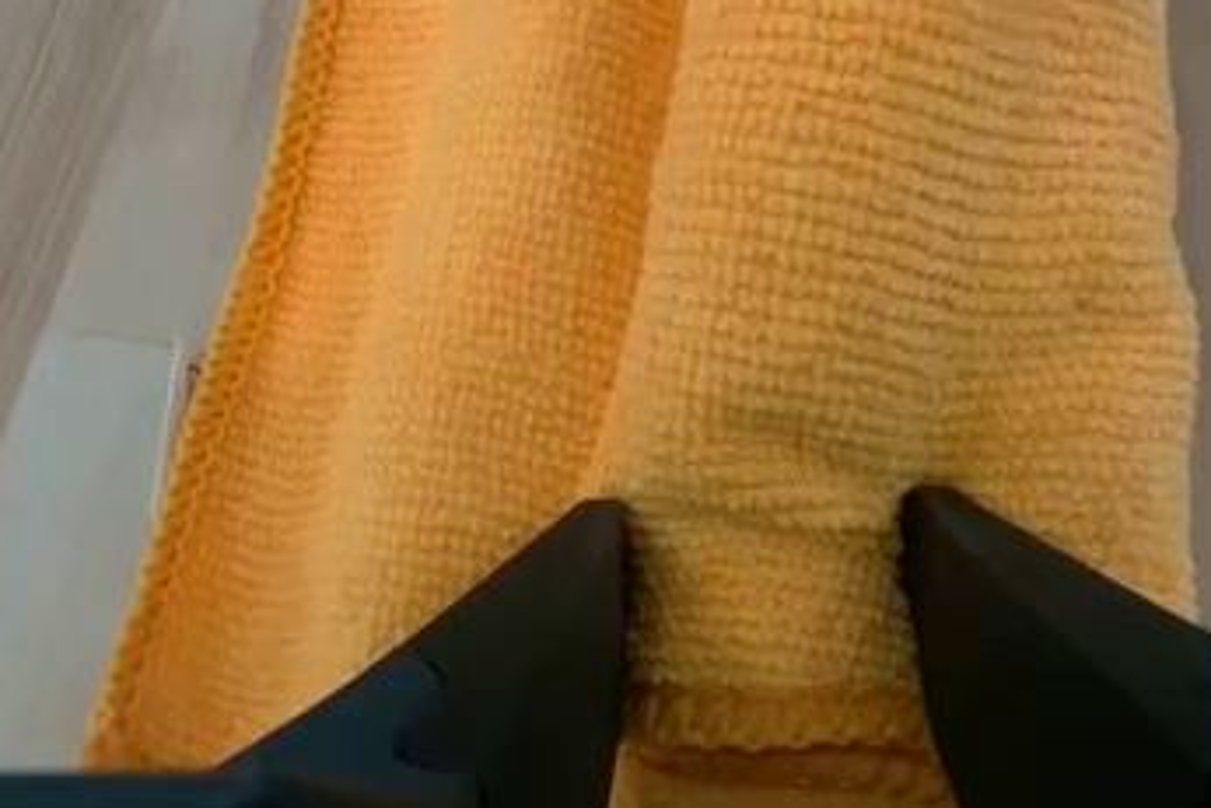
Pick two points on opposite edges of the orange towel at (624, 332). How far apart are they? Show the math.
Physical size: about 10.2 cm
Opposite edges: (217, 327), (1190, 339)
Apparent size = sqrt((1190 - 217)^2 + (339 - 327)^2) = 973 px
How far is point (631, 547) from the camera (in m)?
0.104
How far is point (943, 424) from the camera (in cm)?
10.3
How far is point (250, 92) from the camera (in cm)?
13.8
